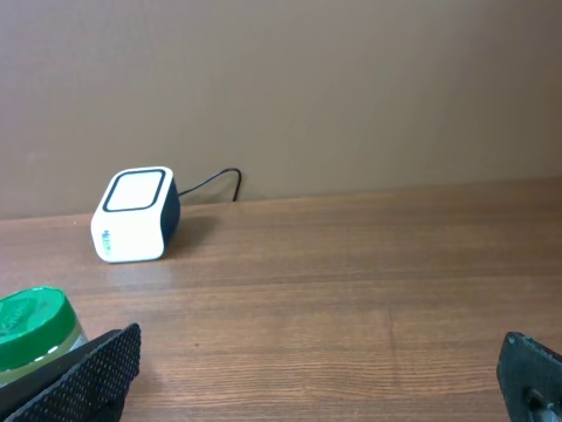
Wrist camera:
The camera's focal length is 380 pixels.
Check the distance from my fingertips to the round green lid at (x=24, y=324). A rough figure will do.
~27 centimetres
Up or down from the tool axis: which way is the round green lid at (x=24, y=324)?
down
